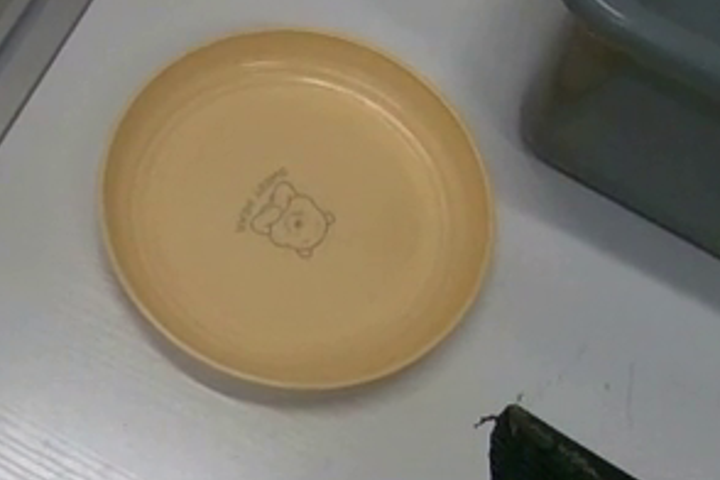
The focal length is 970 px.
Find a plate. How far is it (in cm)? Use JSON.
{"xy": [302, 209], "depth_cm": 49.5}
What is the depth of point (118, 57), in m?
0.518
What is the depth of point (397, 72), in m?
0.509
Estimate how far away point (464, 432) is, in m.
0.467
